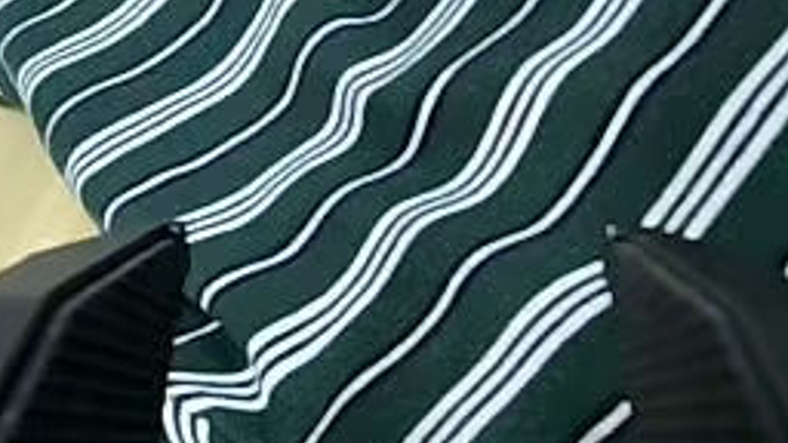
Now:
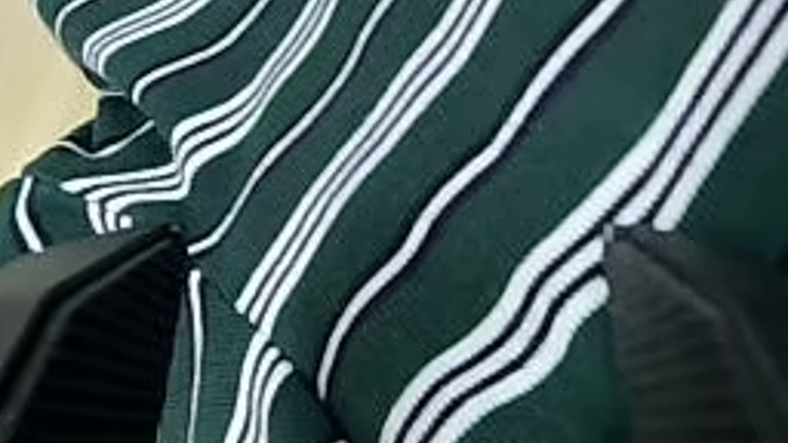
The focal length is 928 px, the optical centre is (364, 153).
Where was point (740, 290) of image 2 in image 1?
on the gripper
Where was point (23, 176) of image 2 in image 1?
out of view
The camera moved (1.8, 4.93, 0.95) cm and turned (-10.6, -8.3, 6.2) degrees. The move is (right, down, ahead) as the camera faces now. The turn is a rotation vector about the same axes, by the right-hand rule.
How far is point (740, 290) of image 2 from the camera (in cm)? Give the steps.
Same point in image 1: it moves with the camera, so can't triangulate
Depth by eye: about 7.5 cm
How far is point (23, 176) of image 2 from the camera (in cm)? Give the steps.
Same point in image 1: out of view, so can't triangulate
Depth by eye: about 21.4 cm
